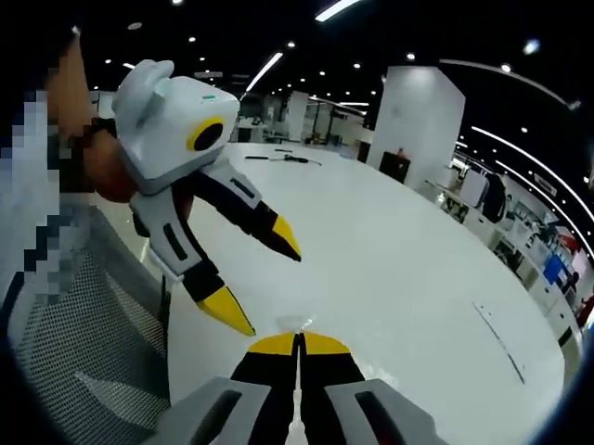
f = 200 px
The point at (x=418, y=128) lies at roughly 189 centimeters from the camera.
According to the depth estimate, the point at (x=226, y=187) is 15 centimeters from the camera.
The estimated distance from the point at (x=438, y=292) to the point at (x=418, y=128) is 251 centimeters.
